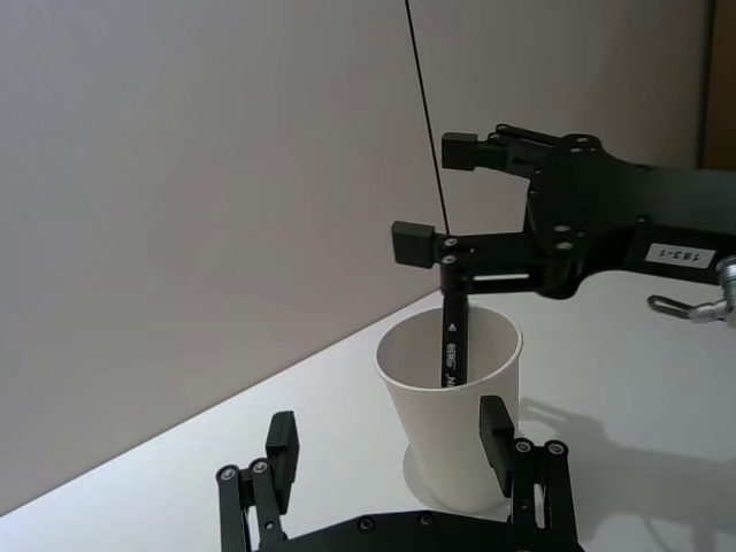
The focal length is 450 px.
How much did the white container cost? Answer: Can't tell from the photo
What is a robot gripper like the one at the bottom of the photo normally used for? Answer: Grasping and holding objects
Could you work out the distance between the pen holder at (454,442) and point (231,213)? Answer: 0.284 m
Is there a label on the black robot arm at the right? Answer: Yes, a white label
